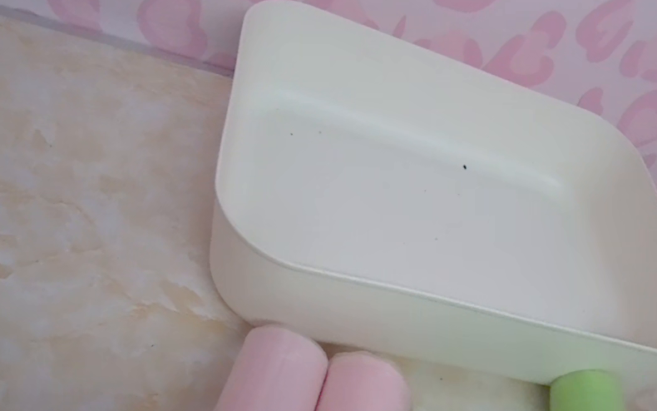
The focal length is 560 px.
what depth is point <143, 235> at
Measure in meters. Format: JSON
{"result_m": 0.370}
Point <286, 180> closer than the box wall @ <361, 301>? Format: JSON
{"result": false}
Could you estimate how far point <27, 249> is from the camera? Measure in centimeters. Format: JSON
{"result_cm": 33.8}
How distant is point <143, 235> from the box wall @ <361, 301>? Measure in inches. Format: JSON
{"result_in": 6.0}
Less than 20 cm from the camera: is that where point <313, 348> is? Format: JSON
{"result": false}
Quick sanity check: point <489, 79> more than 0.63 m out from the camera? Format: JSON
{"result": false}
